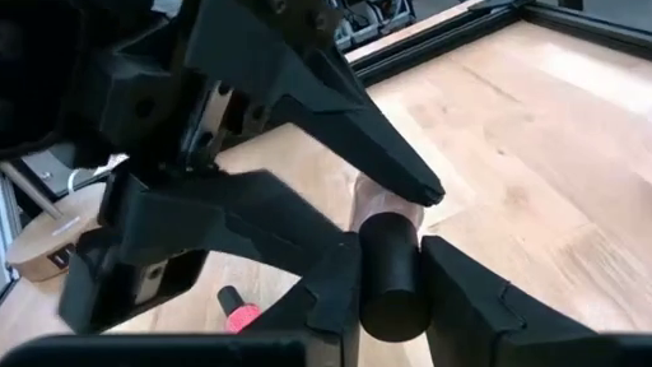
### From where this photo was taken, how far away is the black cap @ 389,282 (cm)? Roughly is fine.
9 centimetres

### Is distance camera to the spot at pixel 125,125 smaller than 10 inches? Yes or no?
yes

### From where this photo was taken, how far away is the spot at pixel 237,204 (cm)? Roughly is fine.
13 centimetres

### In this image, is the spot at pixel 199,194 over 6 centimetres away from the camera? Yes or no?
yes

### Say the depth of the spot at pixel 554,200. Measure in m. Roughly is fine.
0.28 metres

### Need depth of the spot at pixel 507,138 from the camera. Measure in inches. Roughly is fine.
14 inches

